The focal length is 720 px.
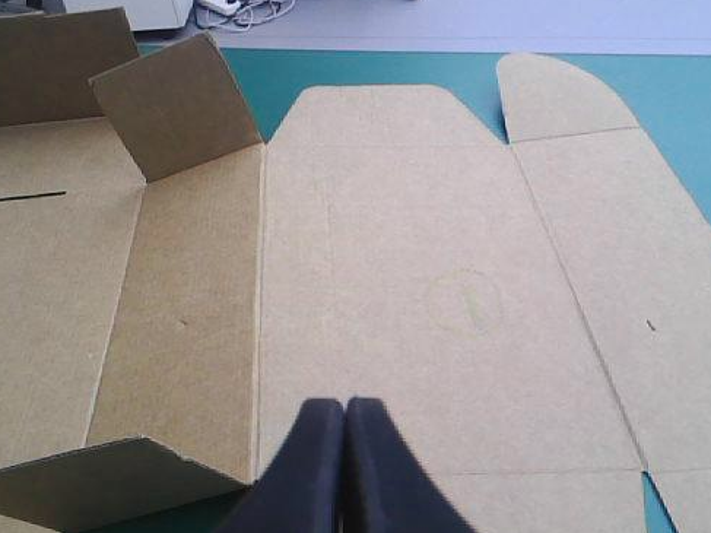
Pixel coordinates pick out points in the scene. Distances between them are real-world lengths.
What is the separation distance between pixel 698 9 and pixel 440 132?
6.563 ft

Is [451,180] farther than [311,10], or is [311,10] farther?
[311,10]

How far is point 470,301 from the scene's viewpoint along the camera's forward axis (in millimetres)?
425

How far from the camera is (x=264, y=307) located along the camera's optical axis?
431 mm

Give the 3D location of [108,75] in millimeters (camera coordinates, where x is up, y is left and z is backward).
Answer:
(124, 159, -463)

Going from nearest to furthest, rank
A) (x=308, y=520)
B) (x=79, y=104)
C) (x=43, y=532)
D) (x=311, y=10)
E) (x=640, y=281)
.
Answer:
(x=308, y=520) → (x=43, y=532) → (x=640, y=281) → (x=79, y=104) → (x=311, y=10)

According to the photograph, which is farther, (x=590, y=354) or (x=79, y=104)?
(x=79, y=104)

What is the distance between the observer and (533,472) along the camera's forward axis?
0.343 metres

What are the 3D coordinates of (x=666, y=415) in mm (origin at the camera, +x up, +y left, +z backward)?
(-73, -152, -362)

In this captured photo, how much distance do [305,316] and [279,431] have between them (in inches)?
3.15

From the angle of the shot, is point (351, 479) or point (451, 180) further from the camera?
point (451, 180)

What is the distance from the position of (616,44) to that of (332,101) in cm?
171.4

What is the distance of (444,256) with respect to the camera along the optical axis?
454 mm

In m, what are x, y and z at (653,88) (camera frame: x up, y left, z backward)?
(0.142, -0.237, -0.584)

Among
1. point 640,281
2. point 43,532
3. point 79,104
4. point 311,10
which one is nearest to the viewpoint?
point 43,532

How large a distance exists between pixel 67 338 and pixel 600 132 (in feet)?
1.301

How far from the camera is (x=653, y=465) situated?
34.3 cm

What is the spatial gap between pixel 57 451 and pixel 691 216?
39.8 cm

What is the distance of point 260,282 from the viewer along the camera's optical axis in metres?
0.448

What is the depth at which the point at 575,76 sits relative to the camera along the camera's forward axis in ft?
1.972

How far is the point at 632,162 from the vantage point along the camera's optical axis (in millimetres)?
511

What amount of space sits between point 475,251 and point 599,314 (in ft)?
0.276

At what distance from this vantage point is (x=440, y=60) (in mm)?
640
